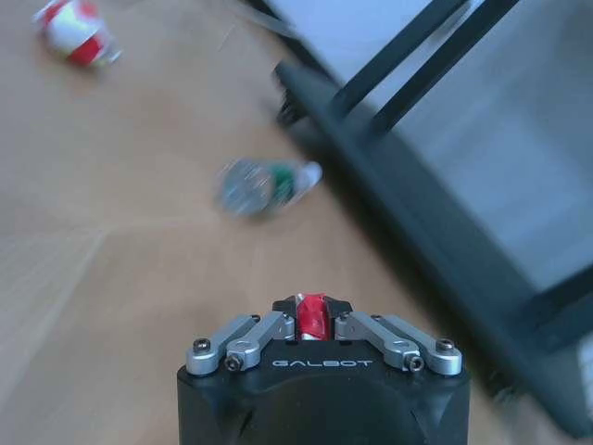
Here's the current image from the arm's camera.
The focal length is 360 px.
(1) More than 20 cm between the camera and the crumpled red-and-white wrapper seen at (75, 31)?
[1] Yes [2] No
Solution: 1
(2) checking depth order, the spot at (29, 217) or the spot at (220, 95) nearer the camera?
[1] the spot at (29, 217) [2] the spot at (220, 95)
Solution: 1
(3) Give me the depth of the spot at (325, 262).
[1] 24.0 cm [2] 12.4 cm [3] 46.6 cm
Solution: 3
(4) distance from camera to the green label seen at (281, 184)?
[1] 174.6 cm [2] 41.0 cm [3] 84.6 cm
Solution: 2
